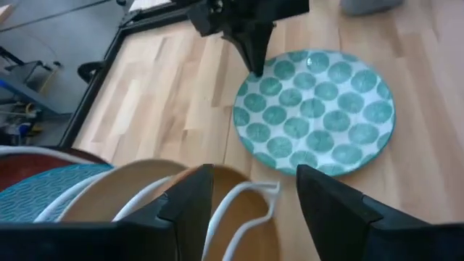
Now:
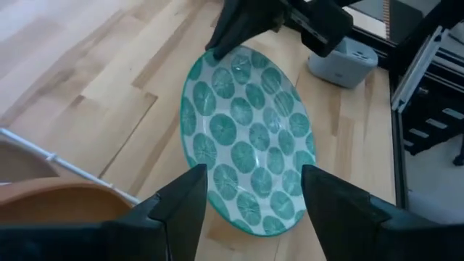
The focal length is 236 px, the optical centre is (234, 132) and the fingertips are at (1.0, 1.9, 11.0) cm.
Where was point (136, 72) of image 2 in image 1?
[210, 97]
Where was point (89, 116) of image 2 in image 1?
[196, 141]
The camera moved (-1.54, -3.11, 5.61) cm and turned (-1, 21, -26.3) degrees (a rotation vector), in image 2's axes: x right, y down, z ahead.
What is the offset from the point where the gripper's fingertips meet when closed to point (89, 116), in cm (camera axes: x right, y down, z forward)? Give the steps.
Same point in image 1: (196, 141)
Lens distortion: small
Without the rotation = (196, 141) rotated by (1, -21, 26.3) degrees = (101, 96)
Parallax in y = 96 - 116 = -20 px
Pixels from centre = 96 - 132 = -36 px
Depth = (focal length * move down - pixels from centre * move ahead) / parallax = (236 * (-3.11) - (-36) * 5.61) / (-20) = (-733.96 - (-201.96)) / (-20) = -532 / (-20) = 26.6 cm
Right of the camera ≈ -16.5 cm
Down from the camera ≈ -1.9 cm
From the fingertips = (right, down, depth) - fingertips = (-16.5, -1.9, 26.6) - (1.0, 1.9, 11.0) = (-17.5, -3.8, 15.6) cm
Between the fingers? no
